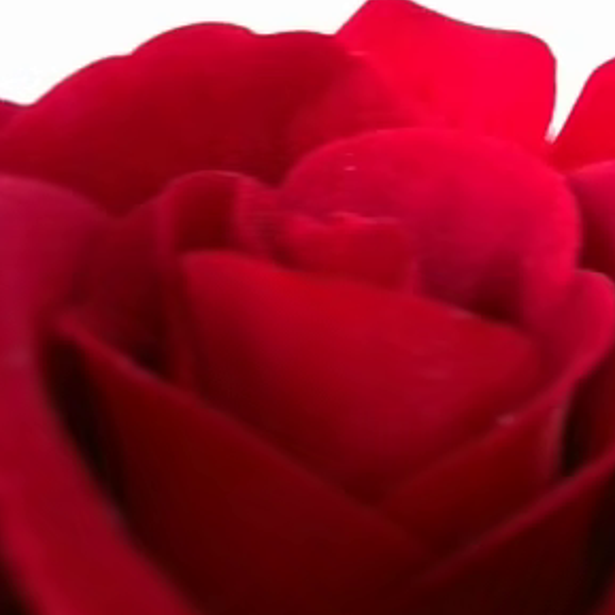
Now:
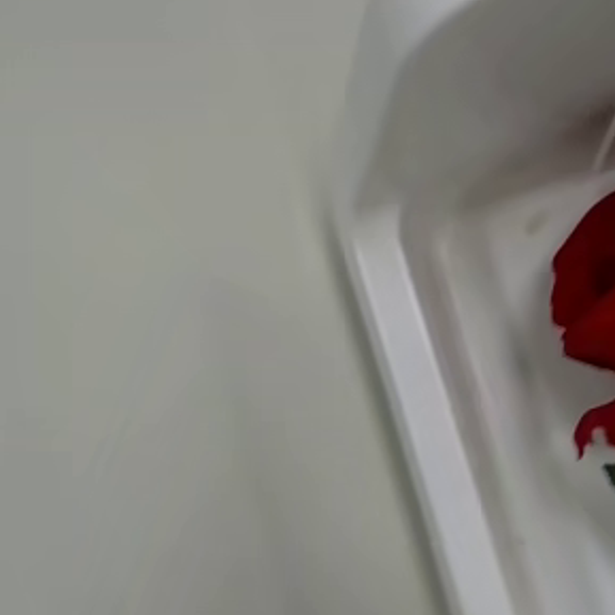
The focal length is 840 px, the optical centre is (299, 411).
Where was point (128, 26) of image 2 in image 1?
out of view
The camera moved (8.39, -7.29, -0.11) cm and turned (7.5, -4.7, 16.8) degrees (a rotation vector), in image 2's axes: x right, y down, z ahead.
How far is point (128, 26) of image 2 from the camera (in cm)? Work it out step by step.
Same point in image 1: out of view, so can't triangulate
Depth ≈ 26.2 cm
